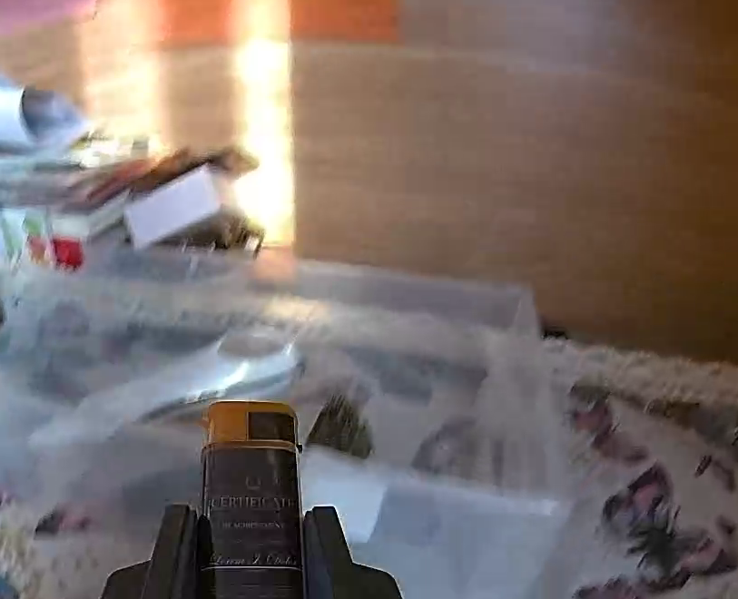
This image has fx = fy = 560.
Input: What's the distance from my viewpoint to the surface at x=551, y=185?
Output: 39.5 cm.
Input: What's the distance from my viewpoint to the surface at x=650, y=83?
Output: 34.7 cm.
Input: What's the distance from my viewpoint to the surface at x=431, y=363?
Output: 35.6 cm.
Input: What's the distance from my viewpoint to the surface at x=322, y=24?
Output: 36.8 cm.
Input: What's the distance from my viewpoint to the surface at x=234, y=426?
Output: 12.6 cm.
